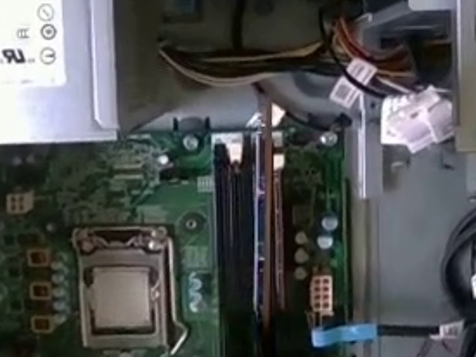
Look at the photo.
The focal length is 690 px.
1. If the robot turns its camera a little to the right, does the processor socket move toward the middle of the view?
no
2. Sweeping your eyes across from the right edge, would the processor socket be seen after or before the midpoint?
after
